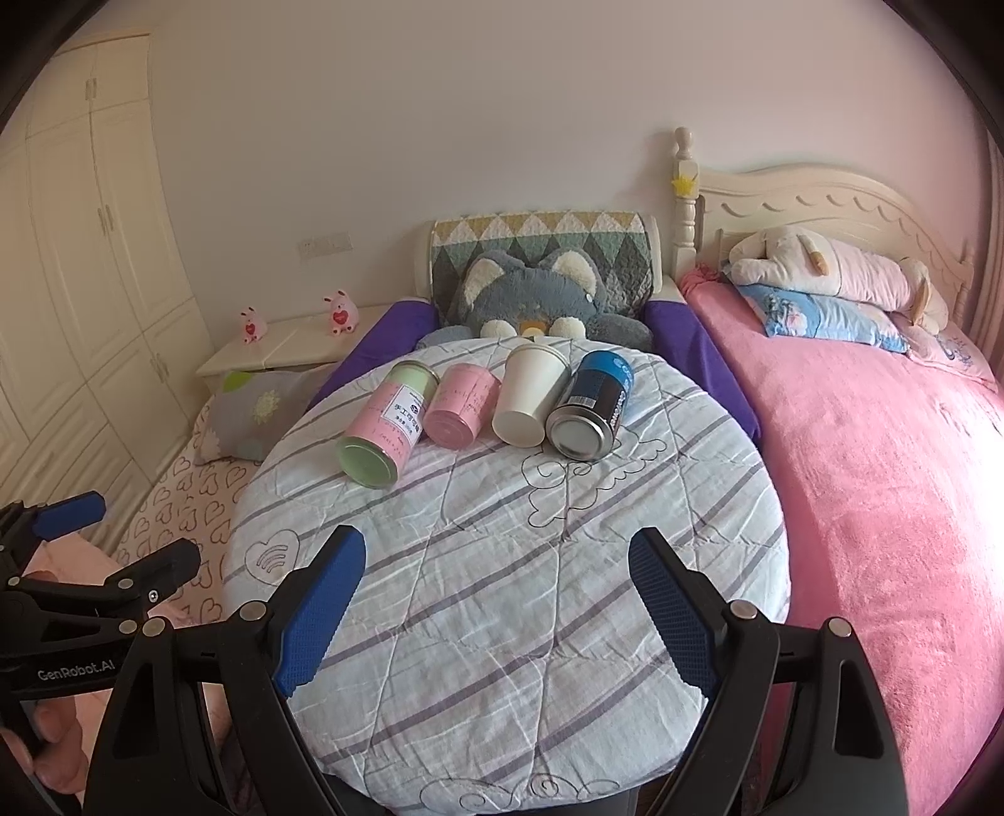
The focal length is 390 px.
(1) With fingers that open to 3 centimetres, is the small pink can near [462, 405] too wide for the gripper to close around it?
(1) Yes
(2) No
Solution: 1
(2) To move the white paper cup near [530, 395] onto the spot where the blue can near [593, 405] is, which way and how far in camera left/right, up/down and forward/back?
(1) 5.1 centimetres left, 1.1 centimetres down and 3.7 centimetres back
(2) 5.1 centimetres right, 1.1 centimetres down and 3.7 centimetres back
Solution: 2
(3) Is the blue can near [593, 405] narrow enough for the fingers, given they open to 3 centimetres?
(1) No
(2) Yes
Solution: 1
